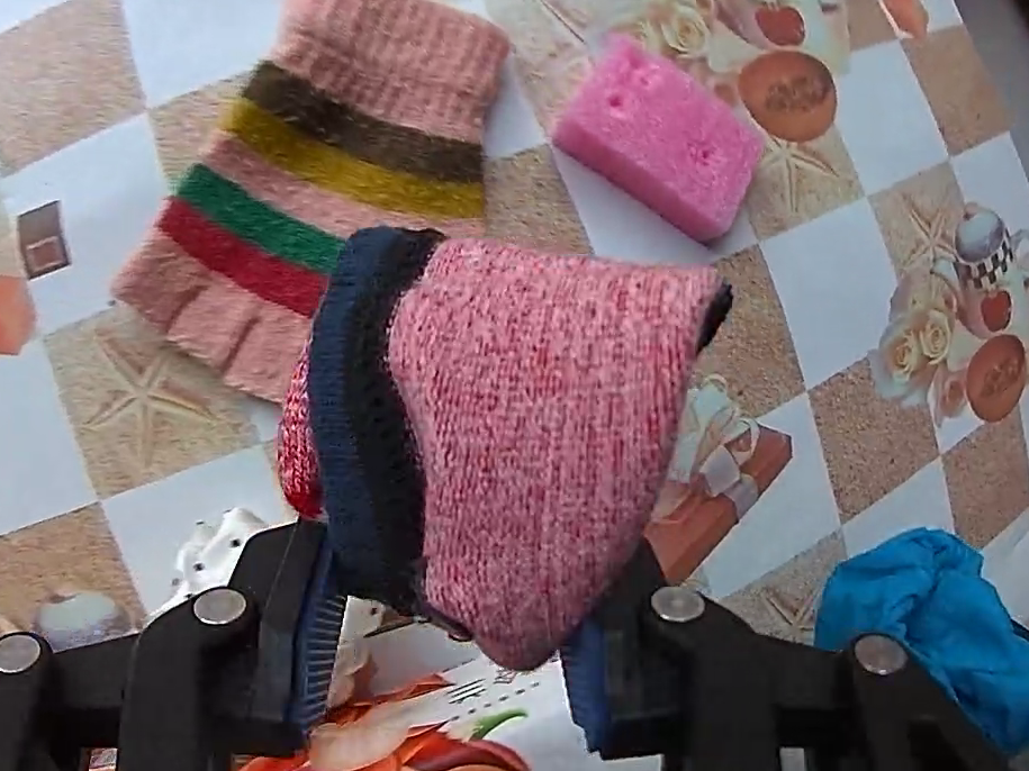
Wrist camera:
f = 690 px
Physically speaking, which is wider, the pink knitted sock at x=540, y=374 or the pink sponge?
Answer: pink sponge
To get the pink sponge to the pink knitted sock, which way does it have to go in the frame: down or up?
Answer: down
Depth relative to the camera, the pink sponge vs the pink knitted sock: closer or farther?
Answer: farther
